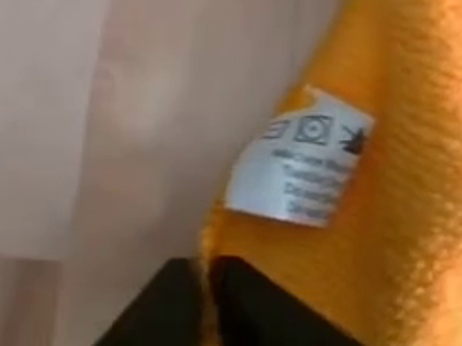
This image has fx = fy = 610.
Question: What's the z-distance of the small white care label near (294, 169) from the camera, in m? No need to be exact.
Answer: 0.10 m

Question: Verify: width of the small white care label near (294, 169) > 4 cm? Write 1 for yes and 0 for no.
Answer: 0

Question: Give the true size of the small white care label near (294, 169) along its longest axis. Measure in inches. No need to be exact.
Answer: 1 in

